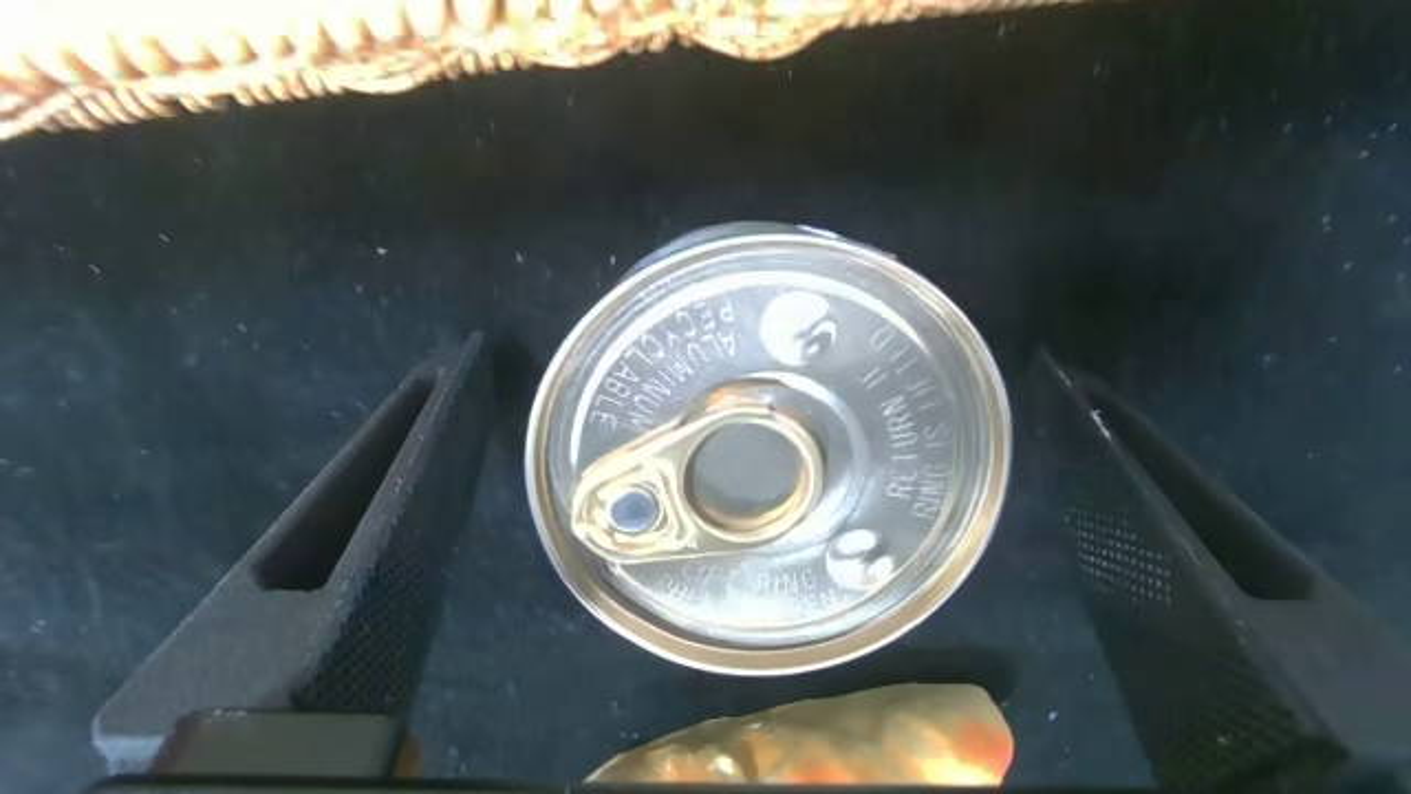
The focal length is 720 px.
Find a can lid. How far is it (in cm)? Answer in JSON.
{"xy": [770, 477], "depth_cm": 10.1}
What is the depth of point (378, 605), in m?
0.08
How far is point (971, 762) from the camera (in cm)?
14.1
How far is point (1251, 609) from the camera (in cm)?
7.6
